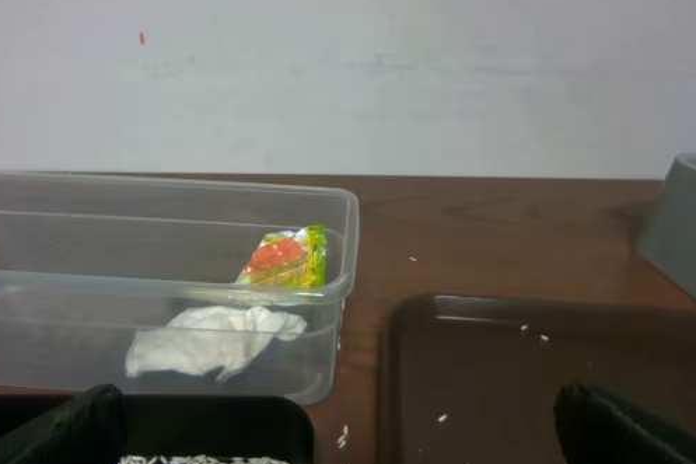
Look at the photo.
How much does the wrist need to advance for the fingertips to be even with the silvery wrapper located at (287, 255)?
21.7 centimeters more.
Left or right of the claw is the silvery wrapper located at (287, 255)?
Left, I think.
